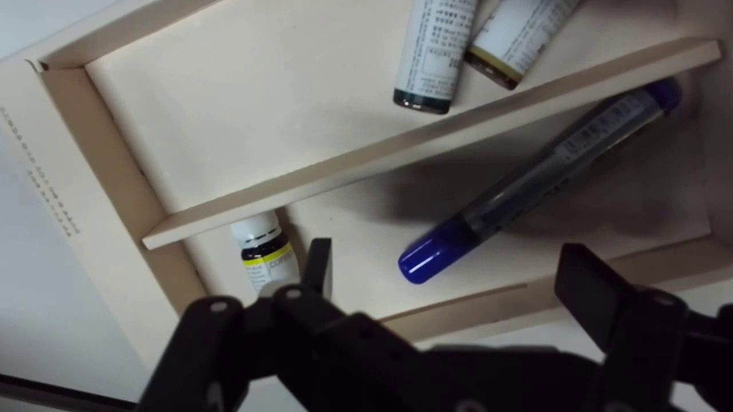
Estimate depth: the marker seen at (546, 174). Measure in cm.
It's roughly 16.7 cm from the lens.
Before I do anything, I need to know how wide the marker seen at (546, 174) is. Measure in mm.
I'd put it at 16 mm.
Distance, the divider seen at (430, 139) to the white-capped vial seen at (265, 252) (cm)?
Just about 9.1 cm.
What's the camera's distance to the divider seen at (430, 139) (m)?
Looks like 0.165 m.
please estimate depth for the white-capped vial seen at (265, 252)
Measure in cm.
Its depth is about 19.5 cm.
